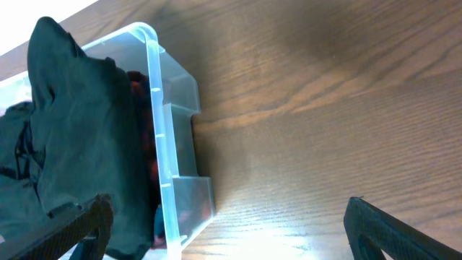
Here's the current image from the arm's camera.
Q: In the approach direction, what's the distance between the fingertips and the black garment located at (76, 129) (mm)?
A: 143
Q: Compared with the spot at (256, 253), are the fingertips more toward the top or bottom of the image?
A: top
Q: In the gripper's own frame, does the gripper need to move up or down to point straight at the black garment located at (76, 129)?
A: down
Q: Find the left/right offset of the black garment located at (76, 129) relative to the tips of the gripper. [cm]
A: left by 15.7
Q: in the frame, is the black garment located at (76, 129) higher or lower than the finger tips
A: higher
